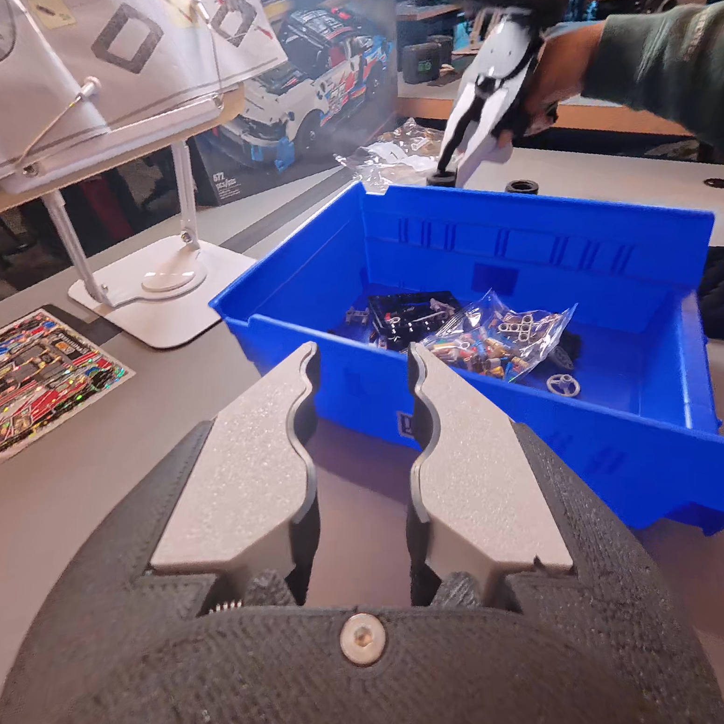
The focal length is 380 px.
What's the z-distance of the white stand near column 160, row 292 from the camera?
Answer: Roughly 0.433 m
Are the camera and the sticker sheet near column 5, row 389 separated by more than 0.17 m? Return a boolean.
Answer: True
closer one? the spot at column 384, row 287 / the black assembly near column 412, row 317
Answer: The black assembly near column 412, row 317
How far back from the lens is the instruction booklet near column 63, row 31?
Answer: Roughly 0.296 m
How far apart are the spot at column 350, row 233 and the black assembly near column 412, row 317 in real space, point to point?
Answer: Roughly 0.103 m
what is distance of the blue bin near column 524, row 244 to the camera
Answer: Roughly 0.328 m
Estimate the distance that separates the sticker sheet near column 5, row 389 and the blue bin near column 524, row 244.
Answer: Roughly 0.488 m
